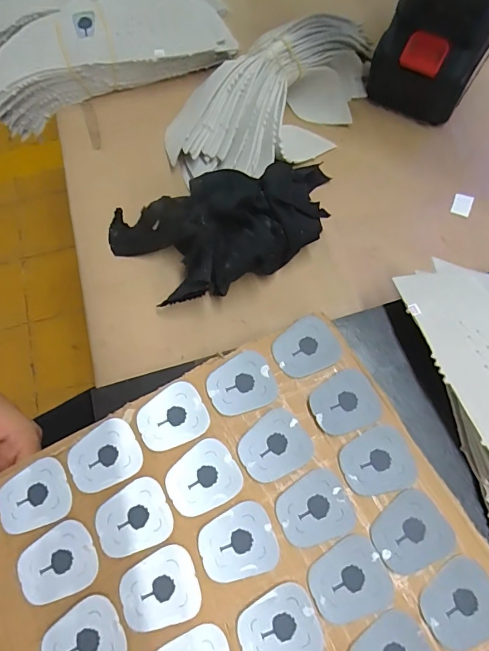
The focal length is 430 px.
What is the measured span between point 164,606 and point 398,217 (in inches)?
11.63

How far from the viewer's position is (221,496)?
9.08 inches

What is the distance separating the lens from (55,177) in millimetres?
1285

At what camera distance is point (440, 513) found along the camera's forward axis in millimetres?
225

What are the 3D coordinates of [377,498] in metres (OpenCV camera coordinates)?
(0.071, 0.093, 0.230)

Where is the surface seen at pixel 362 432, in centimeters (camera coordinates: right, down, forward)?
(6.6, 6.0, 24.1)

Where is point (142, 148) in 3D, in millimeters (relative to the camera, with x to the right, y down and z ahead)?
(-84, -145, 352)

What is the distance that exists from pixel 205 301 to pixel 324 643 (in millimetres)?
207

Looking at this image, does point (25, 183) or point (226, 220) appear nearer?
point (226, 220)

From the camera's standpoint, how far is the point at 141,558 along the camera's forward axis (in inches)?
8.74

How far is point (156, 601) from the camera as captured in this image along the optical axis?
0.215 meters

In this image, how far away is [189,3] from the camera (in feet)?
1.193

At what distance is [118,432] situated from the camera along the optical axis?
0.245 m

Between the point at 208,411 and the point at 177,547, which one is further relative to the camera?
the point at 208,411

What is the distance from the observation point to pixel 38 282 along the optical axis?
1.163 m

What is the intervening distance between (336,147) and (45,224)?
105.7cm

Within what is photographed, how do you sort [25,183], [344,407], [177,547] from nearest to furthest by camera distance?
[177,547] → [344,407] → [25,183]

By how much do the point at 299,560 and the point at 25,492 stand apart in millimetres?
152

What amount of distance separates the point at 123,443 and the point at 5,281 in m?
1.101

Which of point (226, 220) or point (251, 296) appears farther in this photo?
point (251, 296)

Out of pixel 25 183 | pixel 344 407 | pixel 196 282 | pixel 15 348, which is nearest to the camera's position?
pixel 344 407

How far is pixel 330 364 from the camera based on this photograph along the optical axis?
0.258 meters

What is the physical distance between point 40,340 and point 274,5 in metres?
0.922
